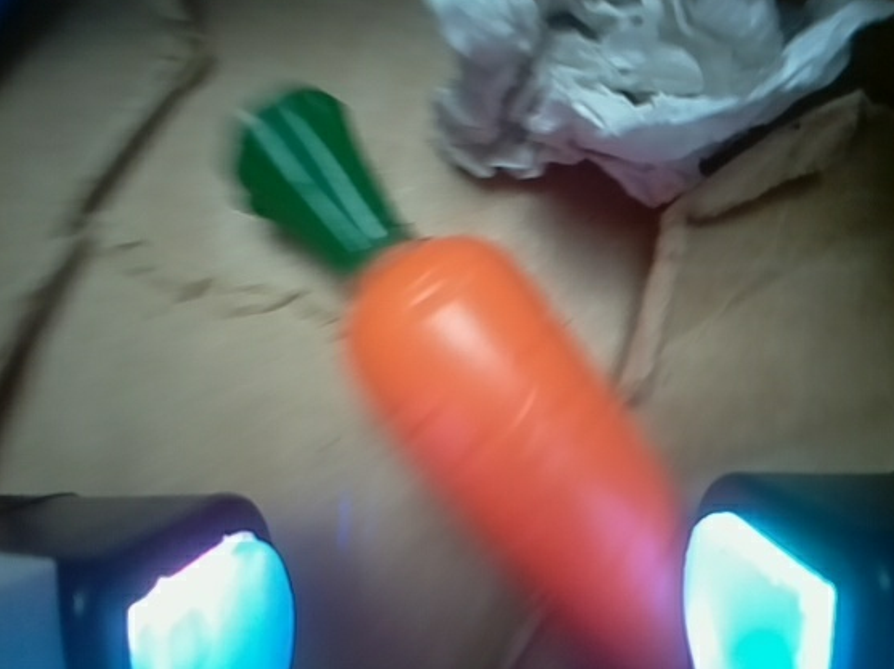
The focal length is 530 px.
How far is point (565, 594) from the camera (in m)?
0.067
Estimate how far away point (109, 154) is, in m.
0.099
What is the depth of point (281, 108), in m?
0.083
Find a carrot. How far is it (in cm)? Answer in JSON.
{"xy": [499, 424], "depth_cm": 6.7}
